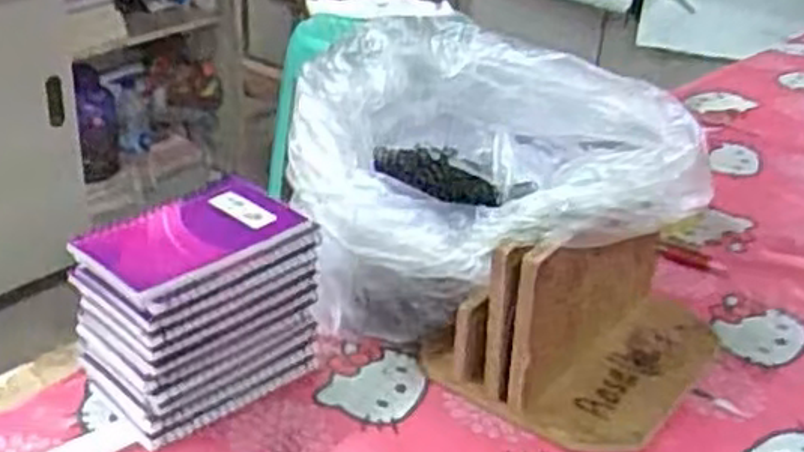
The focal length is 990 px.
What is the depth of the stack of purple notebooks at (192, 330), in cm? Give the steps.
Opposite edges: (78, 349), (317, 254)
True size ≈ 16.9 cm
Size in pixels = √((317 − 78)² + (349 − 254)²) = 257 px
Distance = focal length × true size / size in pixels = 990 × 16.9 / 257 = 65.1 cm
